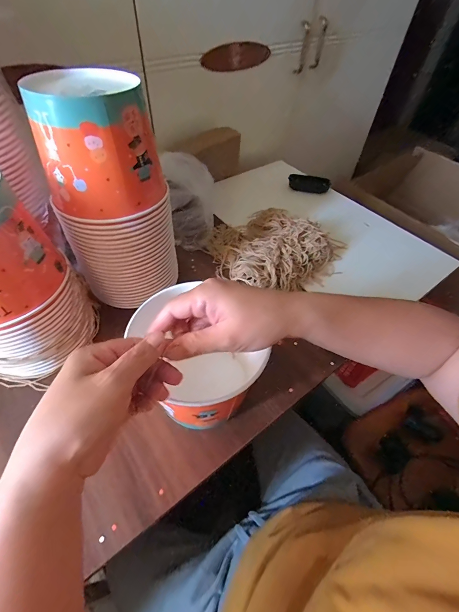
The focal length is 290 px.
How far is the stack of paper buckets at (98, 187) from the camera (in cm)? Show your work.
Edge pixels: (72, 67), (140, 304)
Physical size ≈ 37.3 cm
Apparent size = √((140 - 72)² + (304 - 67)²) = 247 px
Depth = focal length · physical size / apparent size = 290 · 37.3 / 247 = 43.8 cm
